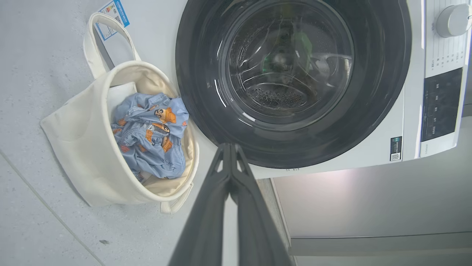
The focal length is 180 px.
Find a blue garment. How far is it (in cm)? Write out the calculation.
Pixel: (151, 115)
Edges: (146, 171), (151, 95)
Size in pixels = √((151 − 146)² + (171 − 95)²) = 76 px
Real size ≈ 17.0 cm
Depth = focal length × real size ÷ size in pixels = 180 × 17.0 ÷ 76 = 40.3 cm
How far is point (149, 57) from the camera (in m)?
0.47
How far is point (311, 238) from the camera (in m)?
1.96
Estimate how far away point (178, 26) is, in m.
0.42
